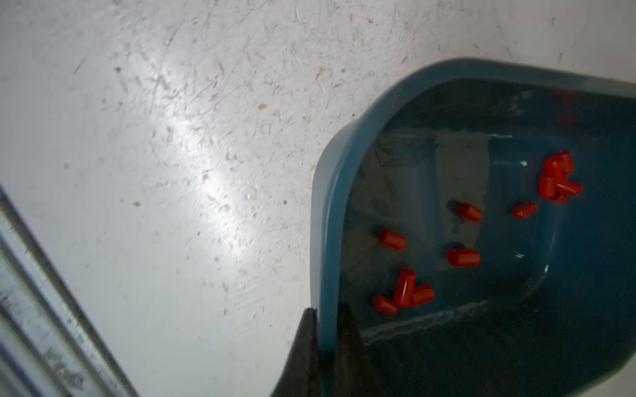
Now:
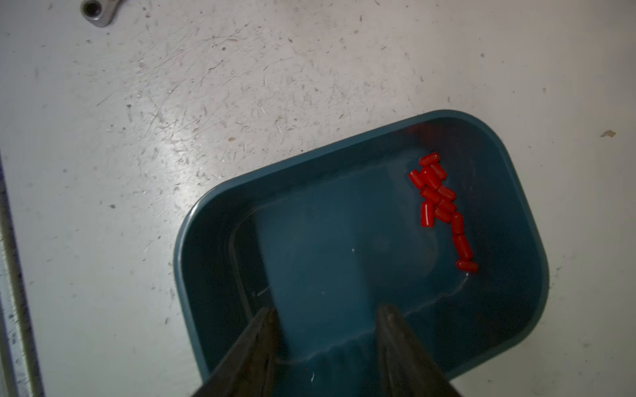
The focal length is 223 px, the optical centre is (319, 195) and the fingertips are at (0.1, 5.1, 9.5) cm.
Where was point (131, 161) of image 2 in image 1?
[142, 147]
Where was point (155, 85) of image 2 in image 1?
[144, 33]
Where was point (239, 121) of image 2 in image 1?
[269, 79]
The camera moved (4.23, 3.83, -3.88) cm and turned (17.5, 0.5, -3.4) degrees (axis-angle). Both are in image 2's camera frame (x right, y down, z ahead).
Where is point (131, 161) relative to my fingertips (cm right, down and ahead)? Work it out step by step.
In image 1: (142, 147)
Lens distortion: small
Without the rotation = (142, 147) rotated by (-17.5, -0.5, 3.4) degrees = (144, 205)
Parallax in y = 205 - 161 = 44 px
Pixels from centre = 205 - 195 = 10 px
Depth = (focal length × move down - pixels from centre × move ahead) / parallax = (223 × 3.83 - 10 × (-3.88)) / 44 = (854.09 - (-38.8)) / 44 = 892.89 / 44 = 20.3 cm
Right of the camera ≈ -17.3 cm
Down from the camera ≈ -2.9 cm
Offset = (right, down, depth) - fingertips = (-17.3, -2.9, 20.3) - (0.1, 5.1, 9.5) = (-17.4, -8.0, 10.8) cm
If I closed now, would that point be between the fingertips? no
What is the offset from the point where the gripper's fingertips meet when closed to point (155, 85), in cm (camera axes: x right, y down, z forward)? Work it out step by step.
In image 1: (144, 33)
Lens distortion: small
Without the rotation = (144, 33) rotated by (-17.5, -0.5, 3.4) degrees = (175, 112)
Parallax in y = 112 - 85 = 27 px
Pixels from centre = 112 - 195 = -83 px
Depth = (focal length × move down - pixels from centre × move ahead) / parallax = (223 × 3.83 - (-83) × (-3.88)) / 27 = (854.09 - 322.04) / 27 = 532.05 / 27 = 19.7 cm
Right of the camera ≈ -14.6 cm
Down from the camera ≈ -9.1 cm
Offset = (right, down, depth) - fingertips = (-14.6, -9.1, 19.7) - (0.1, 5.1, 9.5) = (-14.7, -14.2, 10.2) cm
If I closed now, would that point be between the fingertips? no
